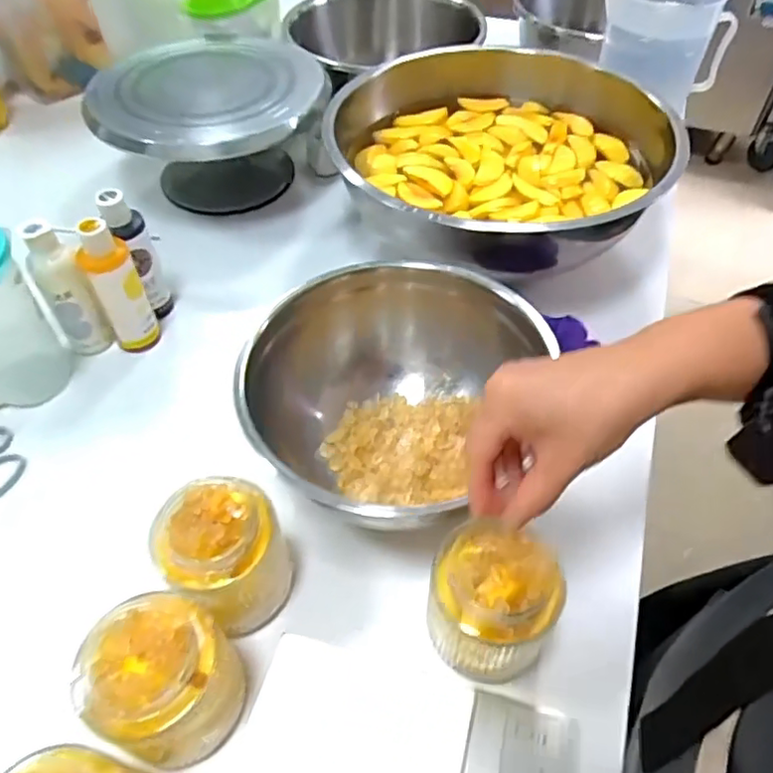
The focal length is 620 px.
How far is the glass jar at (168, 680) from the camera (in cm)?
39.7
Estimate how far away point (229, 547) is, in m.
0.414
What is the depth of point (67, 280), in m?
0.586
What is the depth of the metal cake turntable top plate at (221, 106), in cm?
78.2
